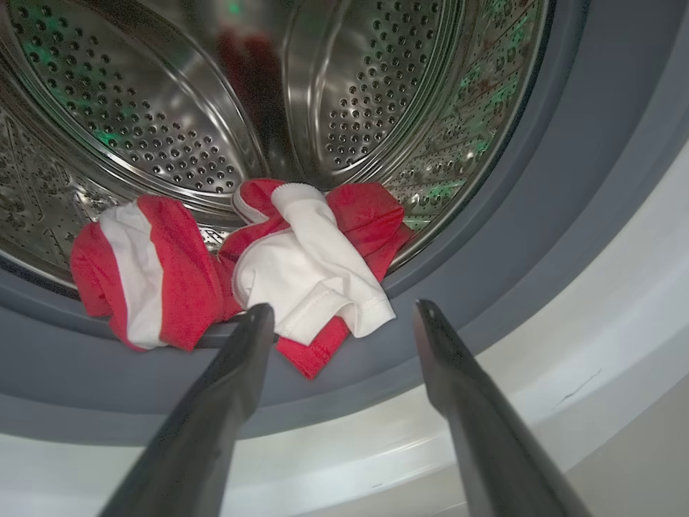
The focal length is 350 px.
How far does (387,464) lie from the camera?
0.707 ft

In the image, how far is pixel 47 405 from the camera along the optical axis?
16.4 centimetres

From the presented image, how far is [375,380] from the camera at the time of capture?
0.617 ft

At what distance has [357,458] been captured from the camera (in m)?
0.212

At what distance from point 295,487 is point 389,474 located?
0.199 ft

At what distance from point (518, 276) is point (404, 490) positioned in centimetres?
15.8

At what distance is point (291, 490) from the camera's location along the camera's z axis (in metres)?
0.211

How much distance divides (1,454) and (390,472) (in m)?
0.208

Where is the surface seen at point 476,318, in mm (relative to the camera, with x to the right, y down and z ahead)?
(78, 35, 200)

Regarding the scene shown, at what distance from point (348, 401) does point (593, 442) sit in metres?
0.156

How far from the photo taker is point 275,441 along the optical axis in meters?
0.195

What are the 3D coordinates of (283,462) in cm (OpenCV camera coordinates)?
(-3.7, 12.2, 20.3)

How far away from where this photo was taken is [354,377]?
7.51 inches

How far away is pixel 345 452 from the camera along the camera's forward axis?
20.6cm
